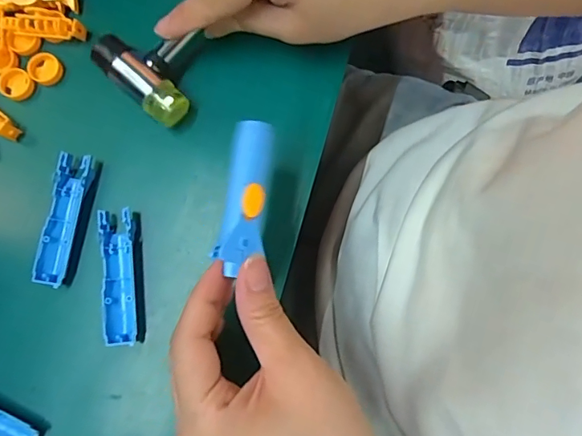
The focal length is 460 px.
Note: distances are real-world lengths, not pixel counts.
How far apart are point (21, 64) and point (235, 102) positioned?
14.4 centimetres

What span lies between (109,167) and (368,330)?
0.211 metres

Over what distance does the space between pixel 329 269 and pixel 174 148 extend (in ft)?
0.529

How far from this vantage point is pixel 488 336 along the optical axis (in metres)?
0.231

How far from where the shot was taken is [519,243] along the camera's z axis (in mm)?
222

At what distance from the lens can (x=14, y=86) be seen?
11.89 inches

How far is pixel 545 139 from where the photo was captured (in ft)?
0.832

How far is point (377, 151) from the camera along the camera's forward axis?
1.280 feet

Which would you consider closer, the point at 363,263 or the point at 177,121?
the point at 177,121

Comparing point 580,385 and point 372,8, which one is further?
point 372,8

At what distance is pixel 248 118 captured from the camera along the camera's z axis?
29.4cm

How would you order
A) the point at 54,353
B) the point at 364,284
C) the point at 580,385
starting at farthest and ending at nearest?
the point at 364,284, the point at 54,353, the point at 580,385

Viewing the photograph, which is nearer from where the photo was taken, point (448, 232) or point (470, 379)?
point (470, 379)

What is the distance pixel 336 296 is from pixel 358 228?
0.059 metres

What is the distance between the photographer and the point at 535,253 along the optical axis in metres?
0.213

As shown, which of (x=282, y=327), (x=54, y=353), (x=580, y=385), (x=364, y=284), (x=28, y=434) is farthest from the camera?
(x=364, y=284)

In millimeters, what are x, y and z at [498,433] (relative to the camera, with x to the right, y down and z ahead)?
(98, 103, 216)

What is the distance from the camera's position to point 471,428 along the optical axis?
0.766 ft

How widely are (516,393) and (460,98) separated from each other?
1.104ft

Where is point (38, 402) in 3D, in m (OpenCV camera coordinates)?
(-0.146, 0.107, 0.276)

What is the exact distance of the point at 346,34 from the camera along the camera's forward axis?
0.902ft

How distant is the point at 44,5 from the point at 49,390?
0.789ft

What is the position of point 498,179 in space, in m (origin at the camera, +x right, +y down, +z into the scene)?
(0.119, -0.022, 0.261)
